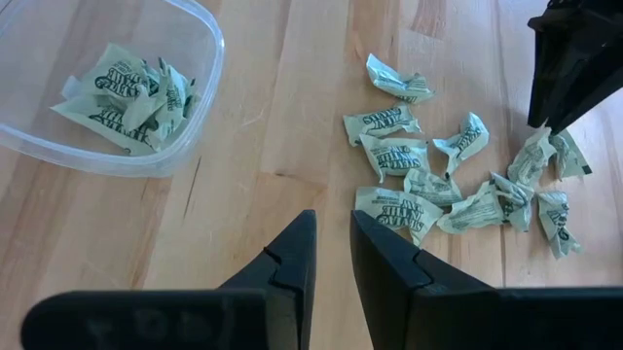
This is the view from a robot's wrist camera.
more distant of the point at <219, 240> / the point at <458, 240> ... point at <458, 240>
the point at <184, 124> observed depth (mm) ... 176
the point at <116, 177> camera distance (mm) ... 168
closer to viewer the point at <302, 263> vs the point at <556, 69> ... point at <302, 263>
